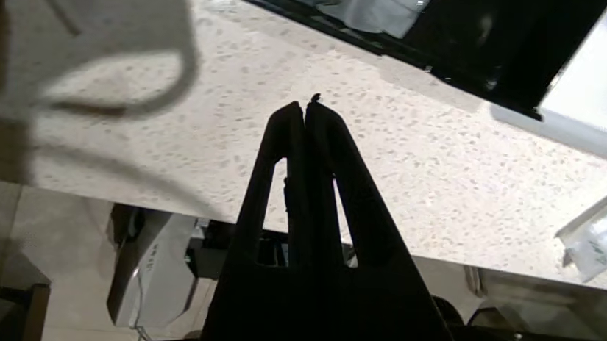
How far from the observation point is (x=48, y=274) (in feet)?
4.209

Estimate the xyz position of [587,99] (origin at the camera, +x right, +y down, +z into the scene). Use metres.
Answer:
(0.329, -0.084, 0.580)

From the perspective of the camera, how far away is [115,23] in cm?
24.5

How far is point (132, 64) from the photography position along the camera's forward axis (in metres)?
0.258

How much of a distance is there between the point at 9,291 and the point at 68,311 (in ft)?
0.563

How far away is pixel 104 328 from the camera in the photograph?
1.435m

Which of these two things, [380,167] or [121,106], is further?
[380,167]

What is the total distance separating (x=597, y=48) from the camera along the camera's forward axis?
1.830 feet

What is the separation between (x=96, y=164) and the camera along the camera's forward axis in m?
0.280

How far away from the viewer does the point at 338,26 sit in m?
0.260

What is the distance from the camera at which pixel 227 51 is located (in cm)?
27.3

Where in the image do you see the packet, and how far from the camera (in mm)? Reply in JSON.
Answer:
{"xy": [602, 236], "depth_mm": 444}

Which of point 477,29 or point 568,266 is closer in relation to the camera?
point 477,29

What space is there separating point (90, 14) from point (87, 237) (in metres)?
1.165

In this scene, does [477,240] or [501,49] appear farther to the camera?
[477,240]

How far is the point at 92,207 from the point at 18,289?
330mm

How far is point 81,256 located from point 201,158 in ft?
3.787

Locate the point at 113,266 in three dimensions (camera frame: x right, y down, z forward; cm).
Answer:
(-53.9, 27.1, 133.4)
